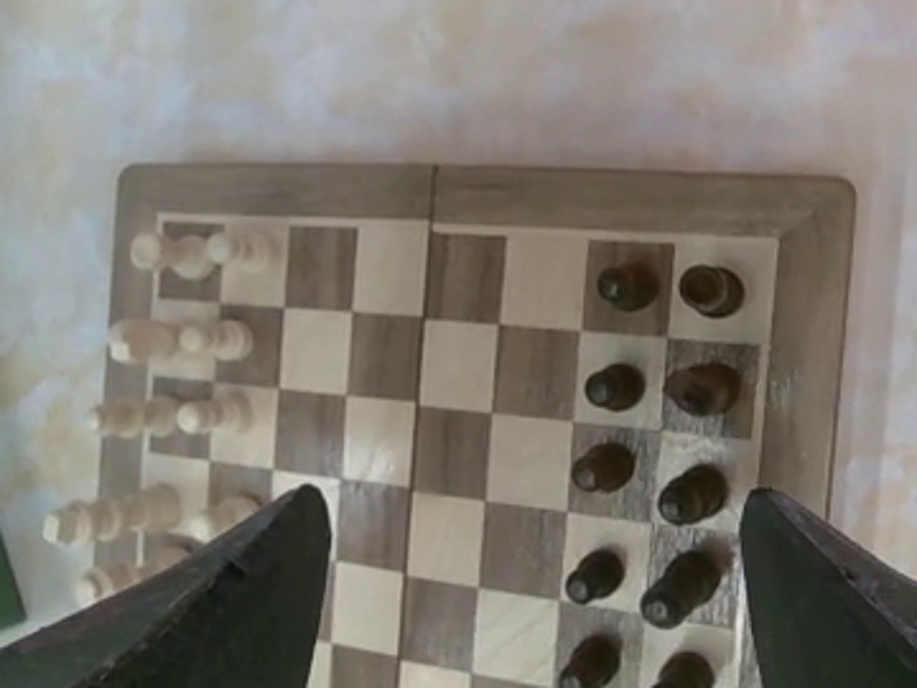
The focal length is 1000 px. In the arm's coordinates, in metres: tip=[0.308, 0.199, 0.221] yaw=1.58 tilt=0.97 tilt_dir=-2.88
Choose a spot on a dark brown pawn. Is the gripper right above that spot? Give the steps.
Dark brown pawn: at (694, 495)
Where the gripper would land: (737, 470)
Error right in the image ≈ -0.008 m
Error up in the image ≈ -0.007 m
Image right, in the arm's axes = (cos(yaw), sin(yaw)) = (cos(1.58), sin(1.58)) = (-0.009, 1.000)
Image up, in the arm's axes = (-sin(yaw), cos(yaw)) = (-1.000, -0.009)
Move = error right × image right + error up × image up = -0.008 × (-0.009, 1.000) + (-0.007) × (-1.000, -0.009) = (0.007, -0.008) m
Goal = tip + move = (0.308, 0.199) + (0.007, -0.008) = (0.315, 0.191) m
Length of the move = √(0.007² + (-0.008)²) = 0.011 m
Lined up (within 0.02 m)? 0.011 < 0.02, so yes
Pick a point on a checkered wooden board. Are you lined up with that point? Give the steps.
Checkered wooden board: at (426, 342)
Where the gripper would land: (737, 470)
Error right in the image ≈ -0.110 m
Error up in the image ≈ 0.043 m
Image right, in the arm's axes = (cos(yaw), sin(yaw)) = (cos(1.58), sin(1.58)) = (-0.009, 1.000)
Image up, in the arm's axes = (-sin(yaw), cos(yaw)) = (-1.000, -0.009)
Move = error right × image right + error up × image up = -0.110 × (-0.009, 1.000) + 0.043 × (-1.000, -0.009) = (-0.042, -0.110) m
Goal = tip + move = (0.308, 0.199) + (-0.042, -0.110) = (0.266, 0.089) m
Length of the move = √((-0.042)² + (-0.110)²) = 0.118 m
Lined up (within 0.02 m)? 0.118 ≥ 0.02, so no
